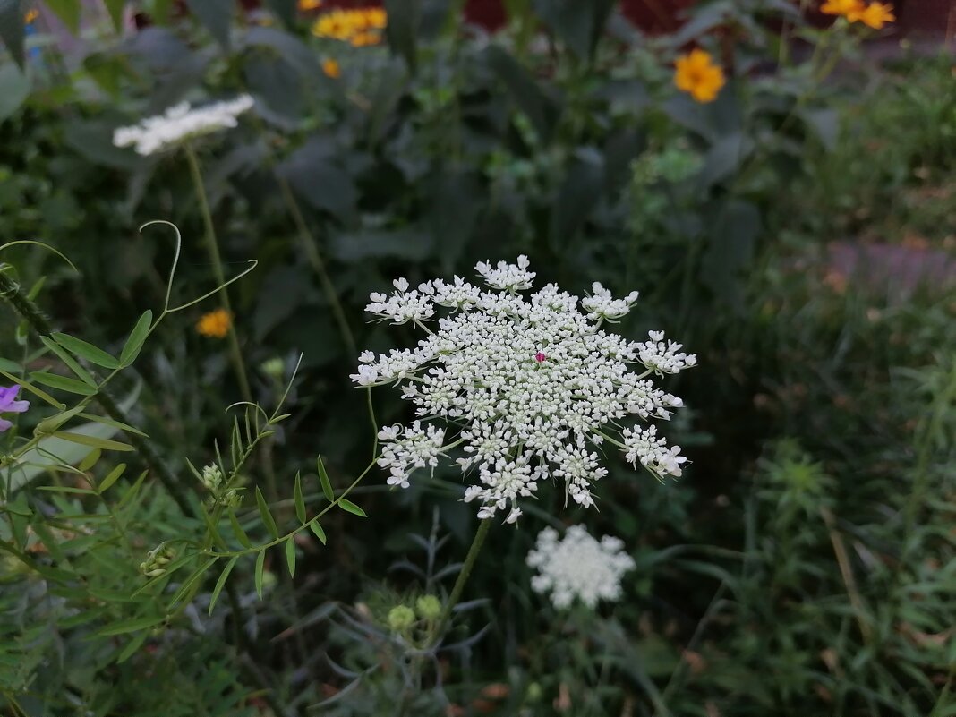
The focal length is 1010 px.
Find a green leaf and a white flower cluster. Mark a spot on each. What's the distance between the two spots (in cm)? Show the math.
Green leaf: at (92, 440), depth ~ 27.3 cm
White flower cluster: at (521, 385), depth ~ 30.0 cm
Difference in the image plane ~ 11.8 cm
Depth difference = 30.0 - 27.3 = 2.7 cm
Total distance = sqrt(difference in the image plane**2 + depth difference**2) = sqrt(11.8**2 + 2.7**2) = 12.1 cm
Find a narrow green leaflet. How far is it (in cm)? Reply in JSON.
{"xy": [86, 351], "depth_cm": 27.7}
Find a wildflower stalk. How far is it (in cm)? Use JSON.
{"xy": [218, 271], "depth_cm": 45.9}
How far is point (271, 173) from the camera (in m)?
0.600
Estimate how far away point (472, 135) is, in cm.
63.7
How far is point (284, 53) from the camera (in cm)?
56.3
